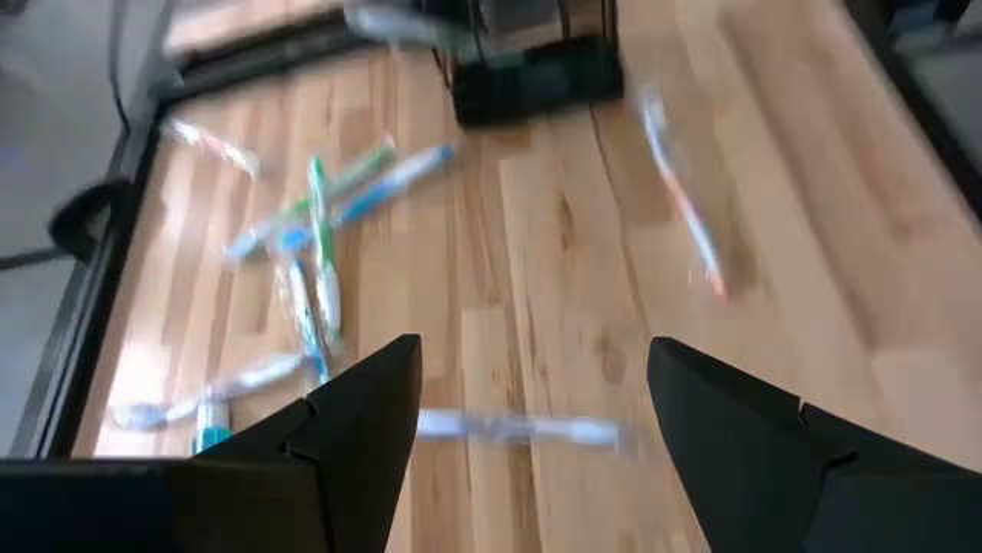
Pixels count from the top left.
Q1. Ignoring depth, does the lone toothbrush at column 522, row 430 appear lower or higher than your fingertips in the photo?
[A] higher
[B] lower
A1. [B] lower

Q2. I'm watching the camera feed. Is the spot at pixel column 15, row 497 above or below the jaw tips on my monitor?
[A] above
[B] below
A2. [B] below

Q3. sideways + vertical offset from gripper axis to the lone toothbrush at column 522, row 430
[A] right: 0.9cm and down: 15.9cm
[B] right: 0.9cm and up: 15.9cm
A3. [A] right: 0.9cm and down: 15.9cm

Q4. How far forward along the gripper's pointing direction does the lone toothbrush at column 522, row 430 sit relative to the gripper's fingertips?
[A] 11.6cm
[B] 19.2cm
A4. [B] 19.2cm

